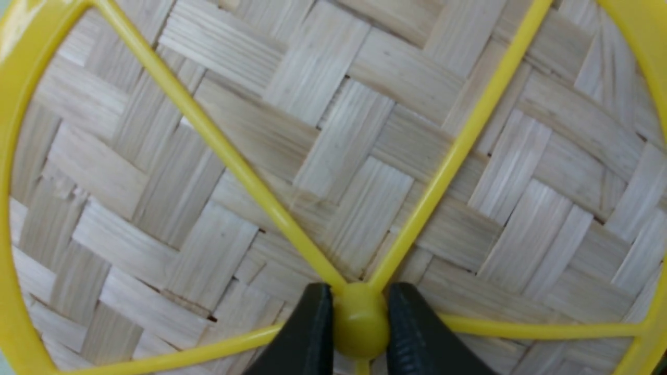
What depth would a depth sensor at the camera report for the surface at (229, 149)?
Close to 12.3 centimeters.
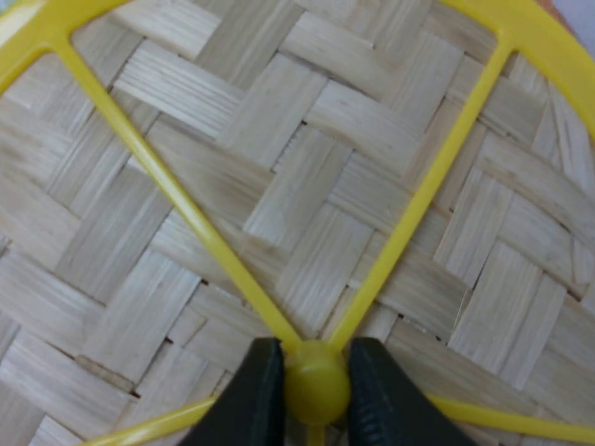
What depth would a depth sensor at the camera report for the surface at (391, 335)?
Close to 12.5 centimeters.
